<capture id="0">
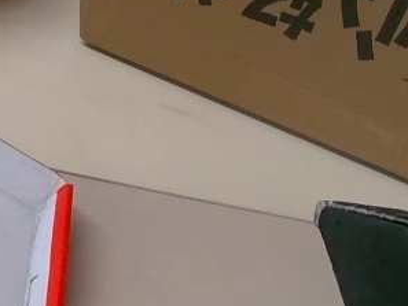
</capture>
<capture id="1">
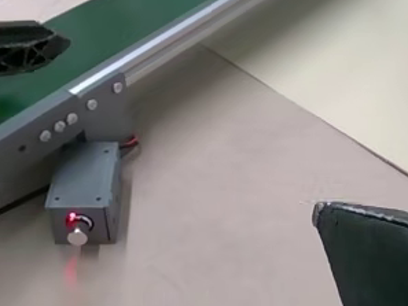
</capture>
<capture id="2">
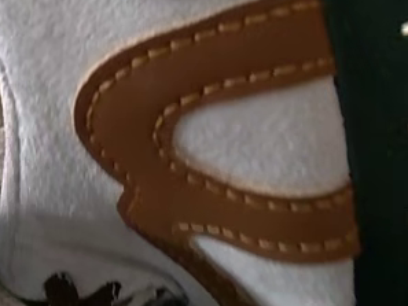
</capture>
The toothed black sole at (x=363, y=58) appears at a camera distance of 7.1 cm.
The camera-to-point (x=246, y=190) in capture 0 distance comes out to 30.5 cm.
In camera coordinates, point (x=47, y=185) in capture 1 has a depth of 34.4 cm.
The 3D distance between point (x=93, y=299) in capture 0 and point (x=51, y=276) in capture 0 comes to 2.3 cm.
